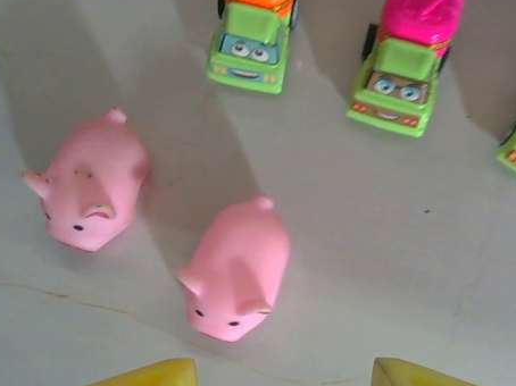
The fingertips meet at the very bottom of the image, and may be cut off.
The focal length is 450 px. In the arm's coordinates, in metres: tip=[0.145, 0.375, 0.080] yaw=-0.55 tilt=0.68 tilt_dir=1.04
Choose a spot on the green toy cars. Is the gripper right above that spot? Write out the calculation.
Green toy cars: pixel (250, 18)
Spot straight below the gripper: (288, 357)
Offset right in the picture ≈ -0.013 m
Offset up in the picture ≈ 0.113 m
Picture right, in the arm's axes = (cos(yaw), sin(yaw)) = (cos(-0.55), sin(-0.55)) = (0.853, -0.523)
Picture up, in the arm's axes = (-sin(yaw), cos(yaw)) = (0.523, 0.853)
Move = offset right × picture right + offset up × picture up = -0.013 × (0.853, -0.523) + 0.113 × (0.523, 0.853) = (0.048, 0.103) m
Target = tip + move = (0.145, 0.375) + (0.048, 0.103) = (0.193, 0.478) m
Length of the move = √(0.048² + 0.103²) = 0.114 m
Lined up (within 0.02 m)? 0.114 ≥ 0.02, so no
